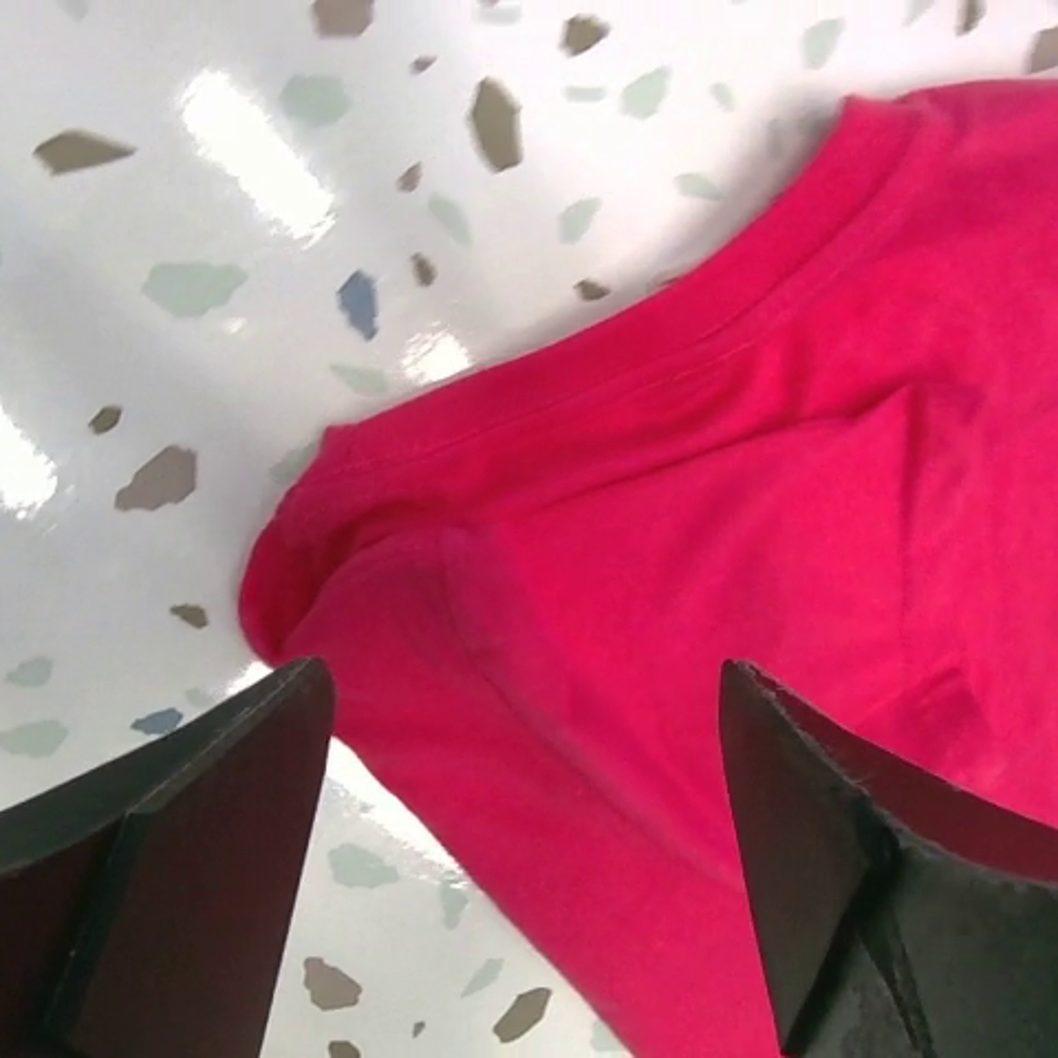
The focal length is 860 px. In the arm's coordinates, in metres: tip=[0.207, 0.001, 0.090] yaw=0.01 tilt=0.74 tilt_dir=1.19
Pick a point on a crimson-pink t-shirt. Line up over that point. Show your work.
Crimson-pink t-shirt: pixel (920, 457)
Going straight down, the gripper lands at: (434, 584)
Gap right in the image ≈ 0.151 m
Gap up in the image ≈ 0.029 m
Image right, in the arm's axes = (cos(yaw), sin(yaw)) = (cos(0.01), sin(0.01)) = (1.000, 0.010)
Image up, in the arm's axes = (-sin(yaw), cos(yaw)) = (-0.010, 1.000)
Move = gap right × image right + gap up × image up = 0.151 × (1.000, 0.010) + 0.029 × (-0.010, 1.000) = (0.151, 0.031) m
Goal = tip + move = (0.207, 0.001) + (0.151, 0.031) = (0.358, 0.032) m
Distance to move = √(0.151² + 0.031²) = 0.154 m
Lined up already (within 0.02 m)? 0.154 ≥ 0.02, so no
